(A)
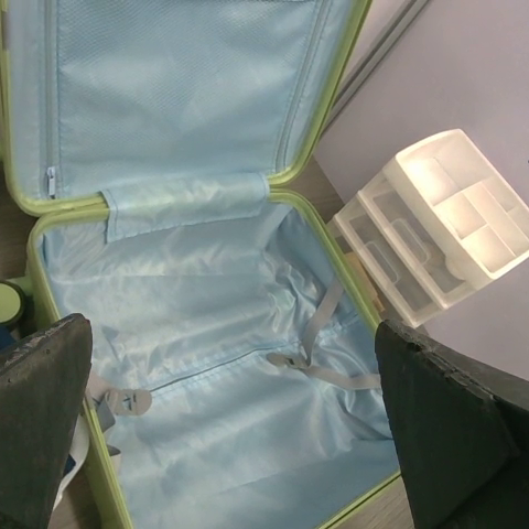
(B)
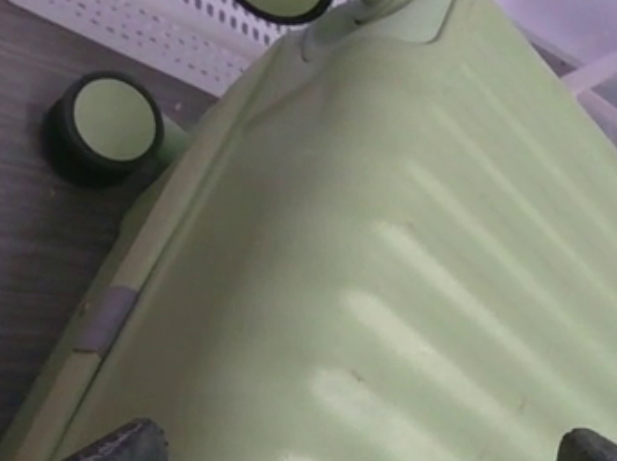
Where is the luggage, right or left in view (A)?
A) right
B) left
B)
